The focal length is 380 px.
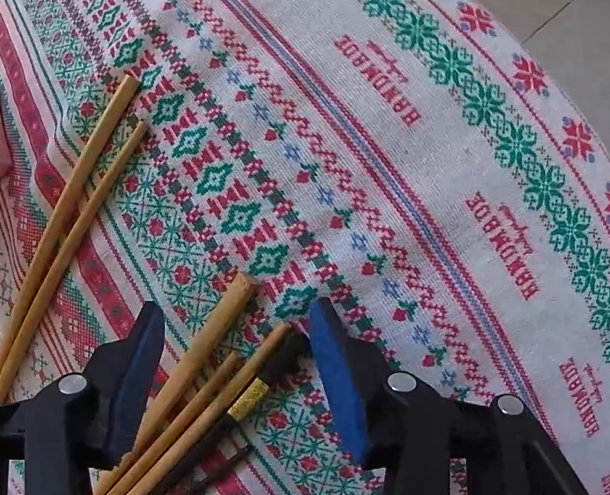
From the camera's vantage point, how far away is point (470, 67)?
114 millimetres

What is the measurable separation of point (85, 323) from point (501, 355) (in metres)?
0.169

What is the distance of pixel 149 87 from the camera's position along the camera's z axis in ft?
0.448

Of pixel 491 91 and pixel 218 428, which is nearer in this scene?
pixel 491 91

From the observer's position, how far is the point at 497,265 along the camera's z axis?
116 millimetres

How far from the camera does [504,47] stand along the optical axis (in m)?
0.112

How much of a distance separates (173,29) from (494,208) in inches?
5.59

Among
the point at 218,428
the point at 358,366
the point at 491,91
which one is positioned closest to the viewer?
the point at 358,366

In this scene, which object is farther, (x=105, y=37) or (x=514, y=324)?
(x=105, y=37)

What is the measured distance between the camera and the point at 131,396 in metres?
0.079

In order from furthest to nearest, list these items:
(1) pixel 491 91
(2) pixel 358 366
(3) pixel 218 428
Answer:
(3) pixel 218 428
(1) pixel 491 91
(2) pixel 358 366

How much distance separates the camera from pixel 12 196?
15.9cm

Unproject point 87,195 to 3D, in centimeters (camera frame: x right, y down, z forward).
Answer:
(-9.4, -2.2, 14.6)

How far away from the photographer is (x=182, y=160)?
0.447ft

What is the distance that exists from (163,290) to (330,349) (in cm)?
7.5

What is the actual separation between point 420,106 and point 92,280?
148mm

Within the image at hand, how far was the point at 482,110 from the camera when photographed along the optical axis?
0.114 meters

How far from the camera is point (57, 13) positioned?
5.98 inches

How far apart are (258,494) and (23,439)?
0.107 m

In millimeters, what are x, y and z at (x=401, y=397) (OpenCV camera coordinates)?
(21, 32, 74)

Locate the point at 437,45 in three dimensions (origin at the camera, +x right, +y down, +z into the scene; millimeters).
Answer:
(50, -69, 115)

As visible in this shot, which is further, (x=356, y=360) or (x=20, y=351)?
(x=20, y=351)

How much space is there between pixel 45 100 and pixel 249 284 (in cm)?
14.5
